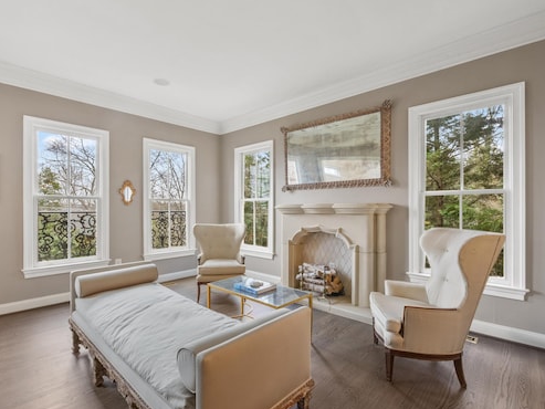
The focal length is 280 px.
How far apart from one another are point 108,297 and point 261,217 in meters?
2.82

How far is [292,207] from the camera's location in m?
3.80

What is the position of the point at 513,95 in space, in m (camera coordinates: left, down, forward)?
(-2.14, -0.97, 2.59)

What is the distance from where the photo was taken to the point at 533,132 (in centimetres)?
250

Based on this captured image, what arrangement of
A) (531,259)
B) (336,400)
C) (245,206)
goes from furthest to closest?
(245,206) → (531,259) → (336,400)

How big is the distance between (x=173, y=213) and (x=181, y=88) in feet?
6.53

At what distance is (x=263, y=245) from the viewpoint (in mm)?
4652

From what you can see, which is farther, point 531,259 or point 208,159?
point 208,159

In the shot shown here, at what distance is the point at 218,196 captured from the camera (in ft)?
17.3

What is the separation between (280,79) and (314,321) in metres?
2.88

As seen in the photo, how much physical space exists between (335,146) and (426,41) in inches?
55.8

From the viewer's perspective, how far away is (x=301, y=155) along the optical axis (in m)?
4.09

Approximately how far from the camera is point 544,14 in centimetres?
239

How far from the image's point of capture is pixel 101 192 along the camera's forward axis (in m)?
3.77

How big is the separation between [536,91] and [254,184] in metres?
3.52

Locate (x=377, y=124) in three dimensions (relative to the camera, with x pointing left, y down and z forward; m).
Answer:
(-1.23, -0.95, 3.38)

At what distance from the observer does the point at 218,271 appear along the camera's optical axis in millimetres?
3471

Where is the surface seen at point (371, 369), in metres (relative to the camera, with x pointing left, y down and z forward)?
(-0.73, 1.23, 2.10)

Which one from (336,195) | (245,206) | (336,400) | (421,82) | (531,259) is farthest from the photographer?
(245,206)

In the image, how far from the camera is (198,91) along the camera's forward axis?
3.80 meters

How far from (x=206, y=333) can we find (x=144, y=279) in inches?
51.4

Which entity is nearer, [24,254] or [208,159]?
[24,254]
